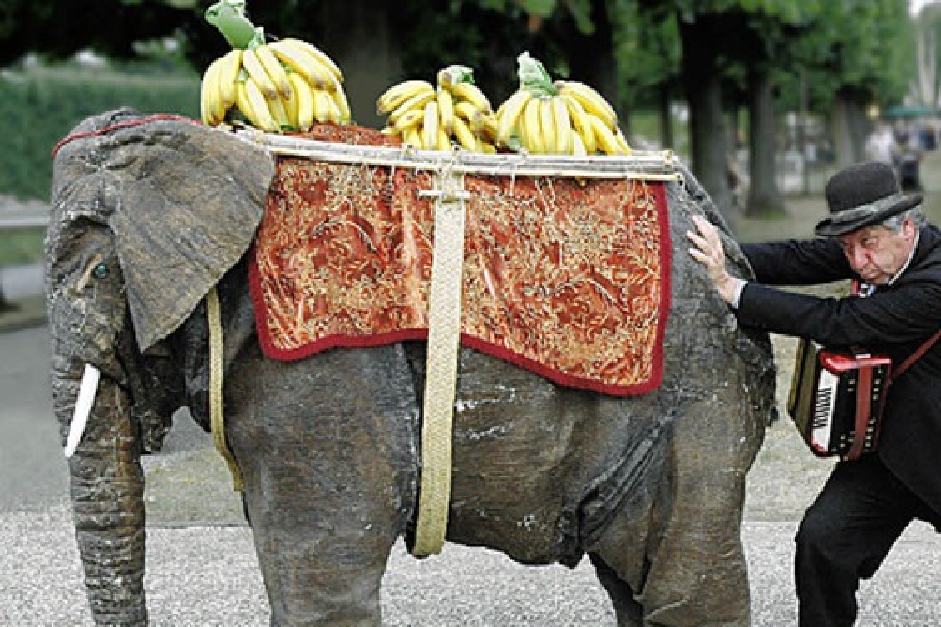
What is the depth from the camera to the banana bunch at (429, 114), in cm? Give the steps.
Edges: (377, 110), (494, 110)
Real span parallel to the image plane: about 31.1 cm
Span in the image = 494 - 377 = 117 px
Focal length: about 1270 px
Distance = focal length * real span / span in the image = 1270 * 31.1 / 117 = 337.6 cm
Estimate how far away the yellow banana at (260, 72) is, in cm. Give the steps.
Edges: (244, 51), (272, 97)
Real span parallel to the image plane: about 13.6 cm
Span in the image = sqrt((272 - 244)^2 + (97 - 51)^2) = 54 px
Distance = focal length * real span / span in the image = 1270 * 13.6 / 54 = 319.9 cm
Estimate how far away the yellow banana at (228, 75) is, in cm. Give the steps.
Edges: (234, 48), (226, 110)
Real span parallel to the image plane: about 15.5 cm
Span in the image = sqrt((234 - 226)^2 + (110 - 48)^2) = 63 px
Distance = focal length * real span / span in the image = 1270 * 15.5 / 63 = 312.5 cm
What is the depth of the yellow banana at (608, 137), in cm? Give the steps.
Edges: (587, 113), (625, 154)
Real span parallel to the image plane: about 15.2 cm
Span in the image = sqrt((625 - 587)^2 + (154 - 113)^2) = 56 px
Distance = focal length * real span / span in the image = 1270 * 15.2 / 56 = 344.7 cm
